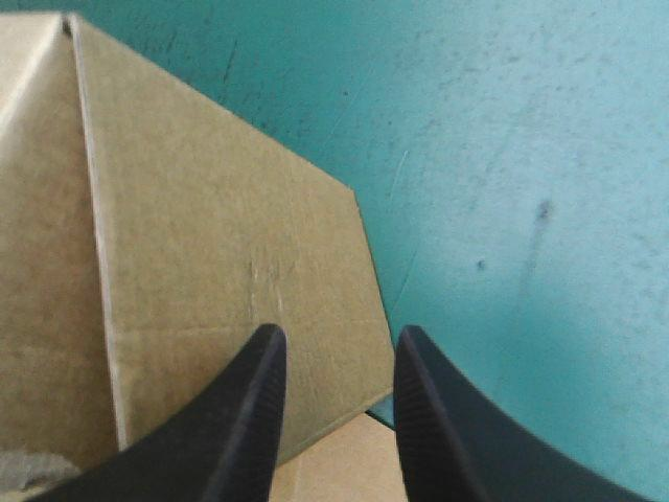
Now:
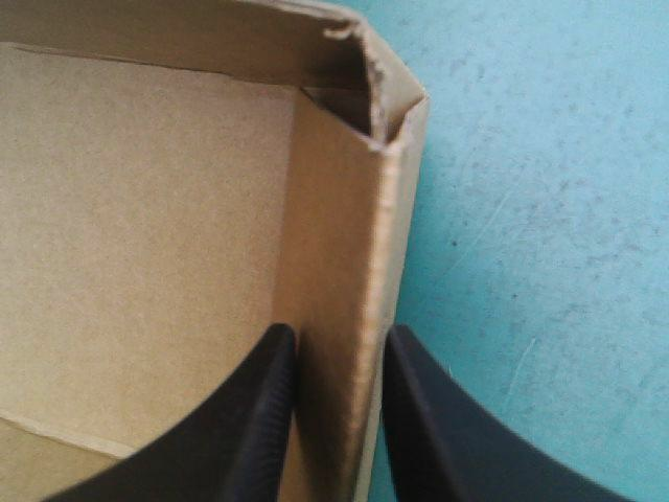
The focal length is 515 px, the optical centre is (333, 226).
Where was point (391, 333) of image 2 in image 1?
on the gripper
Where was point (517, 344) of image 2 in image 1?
[395, 157]
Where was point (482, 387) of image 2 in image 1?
[372, 195]
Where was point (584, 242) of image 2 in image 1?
[437, 72]
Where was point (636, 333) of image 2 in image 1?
[479, 131]
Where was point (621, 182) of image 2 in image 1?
[459, 23]
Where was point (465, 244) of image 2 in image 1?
[354, 91]
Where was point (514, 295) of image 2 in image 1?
[390, 122]
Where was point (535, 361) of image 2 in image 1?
[409, 167]
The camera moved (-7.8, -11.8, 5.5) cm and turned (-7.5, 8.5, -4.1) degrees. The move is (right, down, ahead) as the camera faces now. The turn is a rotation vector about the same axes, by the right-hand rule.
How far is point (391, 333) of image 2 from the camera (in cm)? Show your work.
Same point in image 1: it moves with the camera, so can't triangulate
Depth ~ 11.3 cm
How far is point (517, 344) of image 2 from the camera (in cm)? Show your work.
Same point in image 1: (395, 157)
Lens distortion: small
Corrected for the turn = (395, 157) rotated by (7.5, -8.5, 4.1) degrees = (326, 89)
Parallax in y = 89 - 344 = -255 px
Pixels from centre = 89 - 226 = -137 px
Depth = (focal length * move down - pixels from centre * move ahead) / parallax = (515 * (-11.8) - (-137) * 5.5) / (-255) = (-6077 - (-753.5)) / (-255) = -5323.5 / (-255) = 20.9 cm
